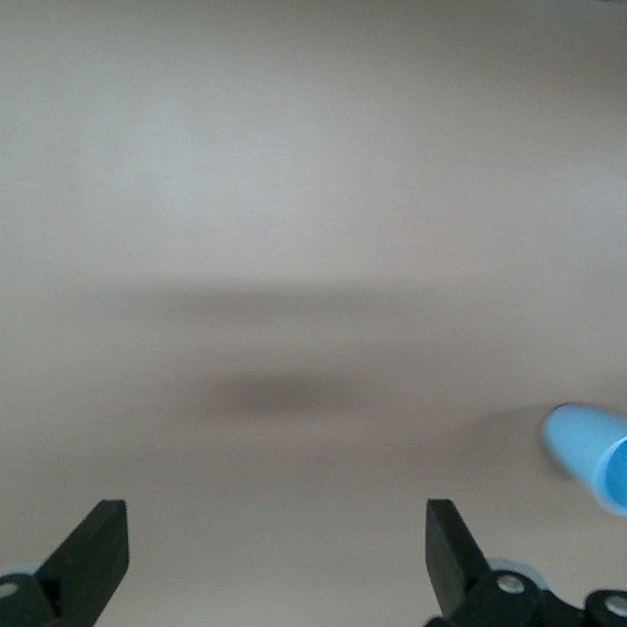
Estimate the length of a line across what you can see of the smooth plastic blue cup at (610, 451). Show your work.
Physical size: about 8.0 cm
Edges: (594, 495), (624, 417)
Size in the image = sqrt((624 - 594)^2 + (495 - 417)^2) = 84 px
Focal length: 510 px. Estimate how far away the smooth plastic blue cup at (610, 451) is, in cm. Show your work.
Depth = focal length * physical size / size in the image = 510 * 8.0 / 84 = 48.6 cm
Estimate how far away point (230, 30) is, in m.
0.42
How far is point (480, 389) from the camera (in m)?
0.52
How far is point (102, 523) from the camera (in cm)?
13.4
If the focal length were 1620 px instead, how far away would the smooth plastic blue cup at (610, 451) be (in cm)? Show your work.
Depth = focal length * physical size / size in the image = 1620 * 8.0 / 84 = 154.3 cm
